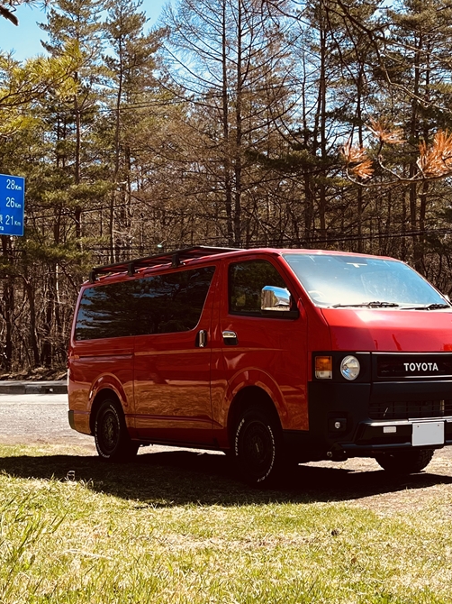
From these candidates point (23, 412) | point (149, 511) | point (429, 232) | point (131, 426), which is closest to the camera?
point (149, 511)

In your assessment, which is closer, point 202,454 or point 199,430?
point 199,430

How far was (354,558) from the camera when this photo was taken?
5221 millimetres

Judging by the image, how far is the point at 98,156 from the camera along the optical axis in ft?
138

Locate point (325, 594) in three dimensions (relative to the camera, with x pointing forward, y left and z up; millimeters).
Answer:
(4117, -457, -1338)

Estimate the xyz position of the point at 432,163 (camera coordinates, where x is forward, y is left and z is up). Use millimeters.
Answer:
(3538, -828, 554)

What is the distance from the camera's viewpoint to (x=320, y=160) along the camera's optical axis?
31.7 m

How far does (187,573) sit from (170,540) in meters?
1.10

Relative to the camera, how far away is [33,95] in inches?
477

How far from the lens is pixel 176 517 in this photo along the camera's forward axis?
6.60 m

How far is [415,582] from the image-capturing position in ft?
15.2

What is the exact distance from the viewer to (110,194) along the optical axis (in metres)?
38.2

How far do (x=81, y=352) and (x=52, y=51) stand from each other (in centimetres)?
2821

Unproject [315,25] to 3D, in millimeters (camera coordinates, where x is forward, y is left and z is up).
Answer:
(5281, -534, 1648)

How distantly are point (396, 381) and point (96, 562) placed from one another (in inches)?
160

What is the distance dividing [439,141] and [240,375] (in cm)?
518

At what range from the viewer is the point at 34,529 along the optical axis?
4955mm

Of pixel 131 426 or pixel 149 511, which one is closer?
pixel 149 511

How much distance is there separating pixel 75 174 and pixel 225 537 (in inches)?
1366

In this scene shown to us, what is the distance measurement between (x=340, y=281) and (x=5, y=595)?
17.9 ft

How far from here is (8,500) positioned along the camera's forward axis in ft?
20.0

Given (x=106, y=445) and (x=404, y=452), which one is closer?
(x=404, y=452)

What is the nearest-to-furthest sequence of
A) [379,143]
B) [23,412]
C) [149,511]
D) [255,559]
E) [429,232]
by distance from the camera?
1. [379,143]
2. [255,559]
3. [149,511]
4. [23,412]
5. [429,232]
